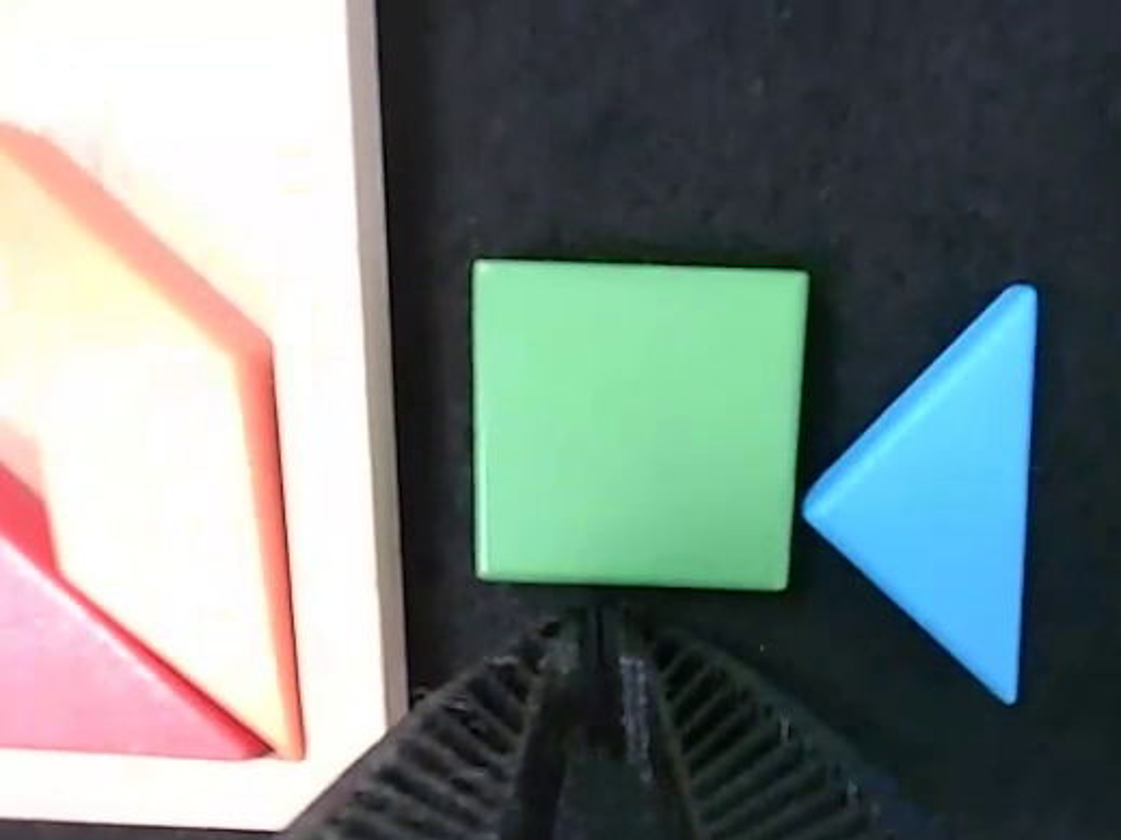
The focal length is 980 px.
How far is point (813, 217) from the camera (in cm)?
11.4
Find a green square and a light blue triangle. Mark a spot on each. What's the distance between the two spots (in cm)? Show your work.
Green square: at (631, 424), depth: about 11.1 cm
Light blue triangle: at (940, 493), depth: about 11.2 cm
Difference in the image plane: about 3.6 cm
Depth difference = 11.2 - 11.1 = 0.1 cm
Straight-line distance = sqrt(difference in the image plane^2 + depth difference^2) = sqrt(3.6^2 + 0.1^2) = 3.6 cm
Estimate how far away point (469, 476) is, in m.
0.122
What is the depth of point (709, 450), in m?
0.111
